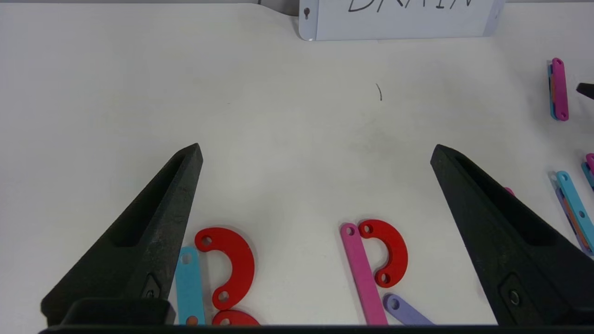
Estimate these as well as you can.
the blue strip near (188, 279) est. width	20 mm
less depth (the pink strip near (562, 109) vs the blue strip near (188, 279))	the blue strip
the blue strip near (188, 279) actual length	56 mm
